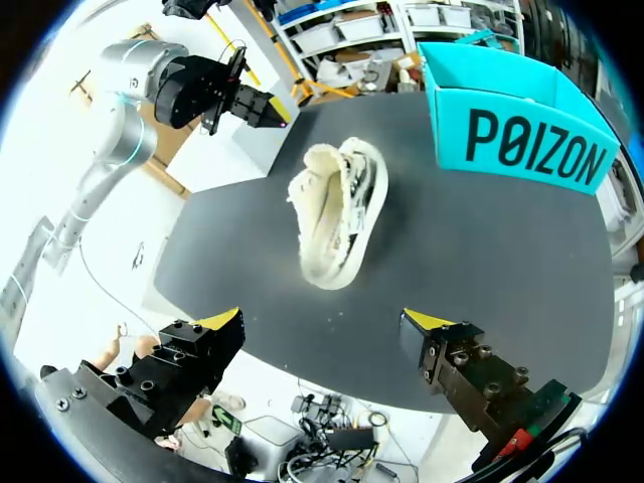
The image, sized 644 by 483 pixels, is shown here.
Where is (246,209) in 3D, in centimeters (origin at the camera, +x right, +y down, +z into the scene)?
(-17.9, -6.8, 46.8)

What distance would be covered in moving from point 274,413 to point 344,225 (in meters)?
1.136

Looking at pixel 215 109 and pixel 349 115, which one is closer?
pixel 215 109

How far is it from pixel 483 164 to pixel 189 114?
0.426 metres

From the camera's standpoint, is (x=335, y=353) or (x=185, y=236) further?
(x=185, y=236)

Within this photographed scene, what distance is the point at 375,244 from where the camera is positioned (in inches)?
12.15

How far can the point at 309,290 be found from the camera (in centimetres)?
31.8

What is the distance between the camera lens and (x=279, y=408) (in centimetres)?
83.4

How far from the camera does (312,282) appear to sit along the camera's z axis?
0.882ft

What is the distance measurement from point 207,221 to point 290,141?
12.33 inches

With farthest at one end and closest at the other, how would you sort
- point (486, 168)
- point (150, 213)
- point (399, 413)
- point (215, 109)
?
point (150, 213)
point (399, 413)
point (486, 168)
point (215, 109)

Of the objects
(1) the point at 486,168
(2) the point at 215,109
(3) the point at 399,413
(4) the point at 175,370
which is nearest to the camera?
(4) the point at 175,370

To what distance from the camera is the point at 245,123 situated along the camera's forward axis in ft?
1.317

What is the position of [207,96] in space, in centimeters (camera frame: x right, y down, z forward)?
(-13.9, -17.2, 18.5)

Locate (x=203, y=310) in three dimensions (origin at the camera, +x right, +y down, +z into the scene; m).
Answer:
(-0.258, 0.153, 0.390)

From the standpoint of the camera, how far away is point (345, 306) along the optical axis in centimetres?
28.6

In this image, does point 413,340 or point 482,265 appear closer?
point 413,340

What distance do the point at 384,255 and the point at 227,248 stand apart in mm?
330

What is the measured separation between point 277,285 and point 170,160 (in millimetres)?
1323

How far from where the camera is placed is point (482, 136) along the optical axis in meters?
0.218

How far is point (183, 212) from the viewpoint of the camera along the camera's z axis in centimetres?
62.4

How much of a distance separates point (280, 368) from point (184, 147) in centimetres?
74.7

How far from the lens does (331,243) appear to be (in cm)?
30.5
